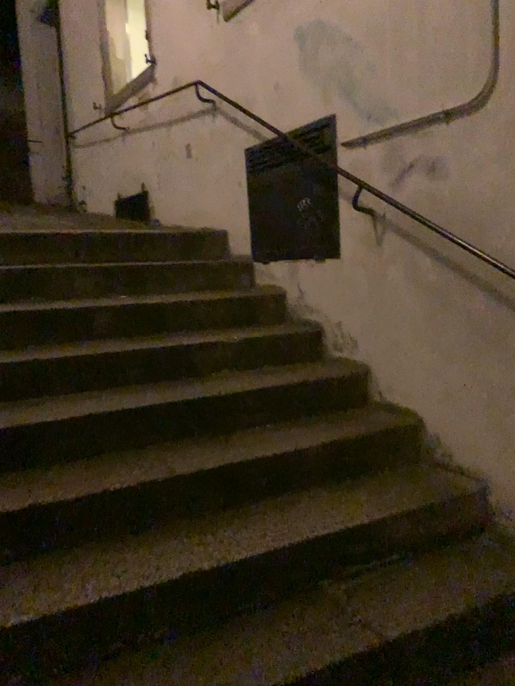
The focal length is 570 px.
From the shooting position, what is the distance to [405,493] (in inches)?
79.8

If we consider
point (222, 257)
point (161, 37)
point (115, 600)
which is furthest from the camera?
point (161, 37)

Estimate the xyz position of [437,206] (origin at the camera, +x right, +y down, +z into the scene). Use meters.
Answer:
(0.66, -0.47, 2.09)

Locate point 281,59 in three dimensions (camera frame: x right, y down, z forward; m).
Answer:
(0.13, -1.37, 2.83)

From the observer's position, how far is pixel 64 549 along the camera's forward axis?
1.68 m

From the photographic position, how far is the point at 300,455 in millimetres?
2092

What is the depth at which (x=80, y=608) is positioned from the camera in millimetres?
1469

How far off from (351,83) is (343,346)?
1.14 m

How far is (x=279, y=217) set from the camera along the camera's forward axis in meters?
2.96

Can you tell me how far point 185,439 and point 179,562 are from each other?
582 millimetres

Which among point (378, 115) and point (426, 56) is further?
point (378, 115)

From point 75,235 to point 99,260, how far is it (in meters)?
0.39

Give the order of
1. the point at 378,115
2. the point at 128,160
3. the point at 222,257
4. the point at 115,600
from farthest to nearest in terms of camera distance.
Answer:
the point at 128,160 > the point at 222,257 > the point at 378,115 > the point at 115,600

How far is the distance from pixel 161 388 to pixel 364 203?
1151 mm

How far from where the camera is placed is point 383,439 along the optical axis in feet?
7.45

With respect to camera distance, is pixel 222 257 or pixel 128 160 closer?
pixel 222 257

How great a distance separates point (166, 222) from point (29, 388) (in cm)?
222

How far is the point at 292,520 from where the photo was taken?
72.2 inches

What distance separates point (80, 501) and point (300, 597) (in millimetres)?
726

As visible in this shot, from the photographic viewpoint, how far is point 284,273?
2986 millimetres

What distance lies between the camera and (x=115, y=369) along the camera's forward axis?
2363 mm

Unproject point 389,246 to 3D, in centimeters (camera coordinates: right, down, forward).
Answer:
(54, -36, 233)

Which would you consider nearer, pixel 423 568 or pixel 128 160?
pixel 423 568
